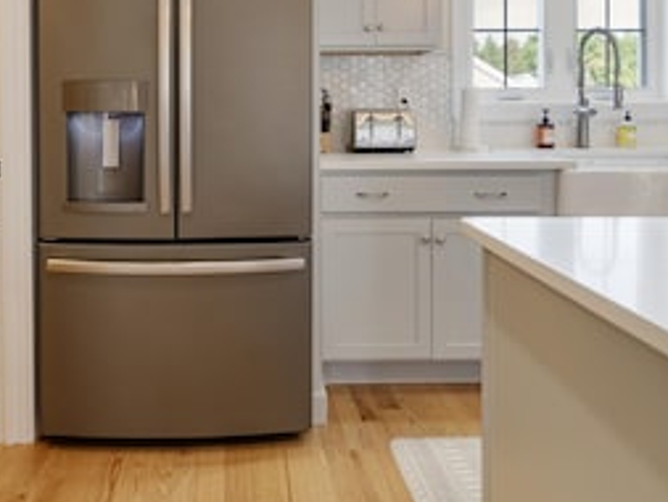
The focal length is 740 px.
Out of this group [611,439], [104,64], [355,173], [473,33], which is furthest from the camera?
[473,33]

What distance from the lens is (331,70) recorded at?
3448mm

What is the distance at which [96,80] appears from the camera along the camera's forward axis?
232cm

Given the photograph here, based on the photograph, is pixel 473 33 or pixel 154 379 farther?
pixel 473 33

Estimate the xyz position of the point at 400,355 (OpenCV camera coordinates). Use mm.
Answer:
(244, 395, 3161)

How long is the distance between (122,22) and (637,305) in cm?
191

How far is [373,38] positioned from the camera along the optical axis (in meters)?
3.23

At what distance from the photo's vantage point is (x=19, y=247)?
241 cm

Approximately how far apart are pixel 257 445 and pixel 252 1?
1523 millimetres

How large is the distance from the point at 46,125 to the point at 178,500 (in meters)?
1.24

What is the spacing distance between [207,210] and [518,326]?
1.33 metres

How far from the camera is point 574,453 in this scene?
121 centimetres

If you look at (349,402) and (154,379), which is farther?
(349,402)

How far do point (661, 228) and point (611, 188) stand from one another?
1.70 metres

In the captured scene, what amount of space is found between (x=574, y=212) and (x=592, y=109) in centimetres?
88

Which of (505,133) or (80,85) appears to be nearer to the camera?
(80,85)

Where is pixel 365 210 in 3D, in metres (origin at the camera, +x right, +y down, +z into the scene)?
(0.11, -0.18, 3.05)

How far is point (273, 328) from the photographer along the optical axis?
2598 mm

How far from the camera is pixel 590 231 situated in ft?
4.62

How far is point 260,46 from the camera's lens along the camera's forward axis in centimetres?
240

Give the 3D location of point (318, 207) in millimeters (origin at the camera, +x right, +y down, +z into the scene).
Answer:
(-72, -177, 2813)

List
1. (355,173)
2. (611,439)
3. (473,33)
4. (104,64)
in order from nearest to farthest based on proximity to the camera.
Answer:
(611,439), (104,64), (355,173), (473,33)

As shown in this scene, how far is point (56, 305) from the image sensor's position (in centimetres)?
246
